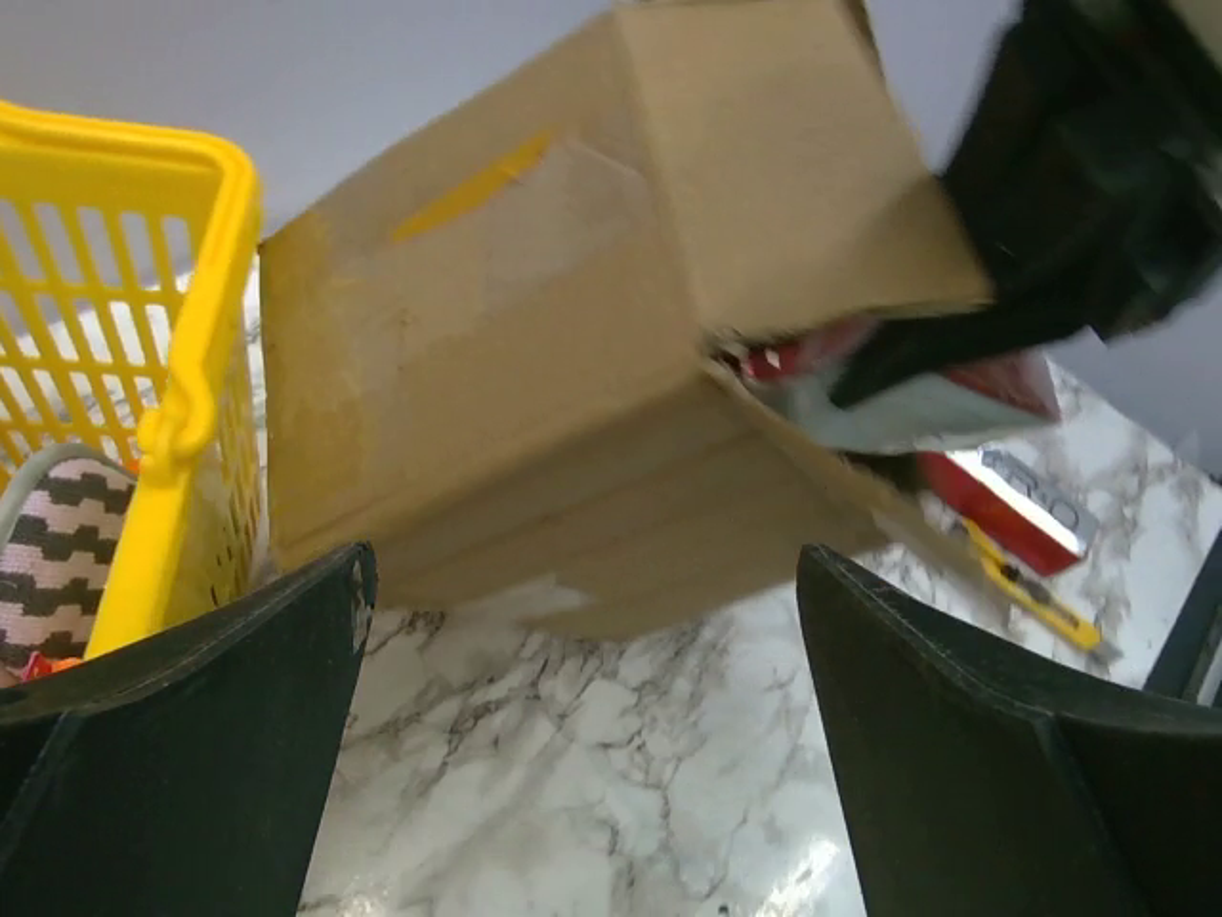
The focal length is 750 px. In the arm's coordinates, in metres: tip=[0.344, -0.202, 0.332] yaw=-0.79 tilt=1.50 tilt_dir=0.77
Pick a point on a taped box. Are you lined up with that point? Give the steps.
Taped box: pixel (499, 316)
Going straight down, the gripper lands at: (493, 839)
Error right in the picture ≈ -0.024 m
Error up in the picture ≈ 0.097 m
Picture right, in the arm's axes = (cos(yaw), sin(yaw)) = (cos(-0.79), sin(-0.79)) = (0.704, -0.710)
Picture up, in the arm's axes = (-sin(yaw), cos(yaw)) = (0.710, 0.704)
Move = error right * picture right + error up * picture up = -0.024 * (0.704, -0.710) + 0.097 * (0.710, 0.704) = (0.052, 0.085) m
Target = tip + move = (0.344, -0.202) + (0.052, 0.085) = (0.396, -0.117) m
Distance to move = sqrt(0.052^2 + 0.085^2) = 0.100 m
Lined up (within 0.02 m)? 0.100 >= 0.02, so no
